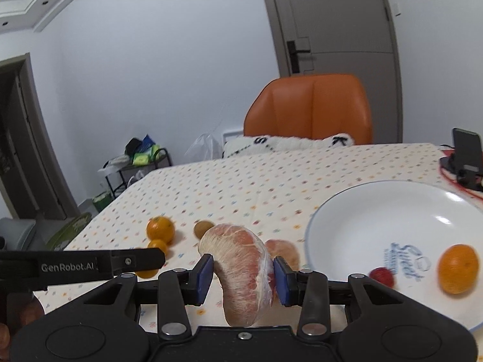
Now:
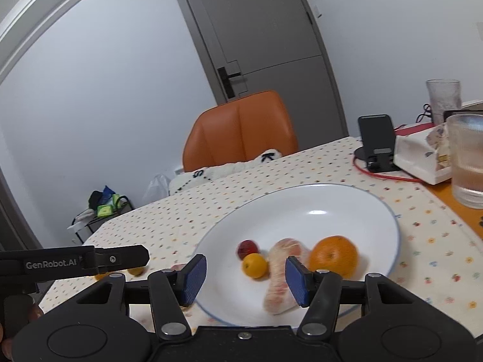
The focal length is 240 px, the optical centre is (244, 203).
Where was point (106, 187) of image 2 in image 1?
[147, 136]
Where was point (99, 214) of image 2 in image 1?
[134, 161]
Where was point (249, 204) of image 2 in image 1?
[360, 187]
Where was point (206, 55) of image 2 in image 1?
[277, 25]
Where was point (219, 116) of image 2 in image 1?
[292, 87]
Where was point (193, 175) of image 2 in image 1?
[254, 141]
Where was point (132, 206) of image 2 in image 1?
[170, 161]
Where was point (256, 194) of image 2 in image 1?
[346, 177]
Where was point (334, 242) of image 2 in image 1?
[464, 250]
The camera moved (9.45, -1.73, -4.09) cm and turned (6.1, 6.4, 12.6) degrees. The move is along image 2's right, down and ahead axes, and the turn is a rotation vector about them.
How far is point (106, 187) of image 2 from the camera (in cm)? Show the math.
Match in image 1: (147, 136)
Lens distortion: too large to triangulate
Estimated depth ≈ 180.5 cm
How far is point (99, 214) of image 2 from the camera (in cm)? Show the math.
Match in image 1: (134, 161)
Lens distortion: too large to triangulate
Estimated depth ≈ 171.0 cm
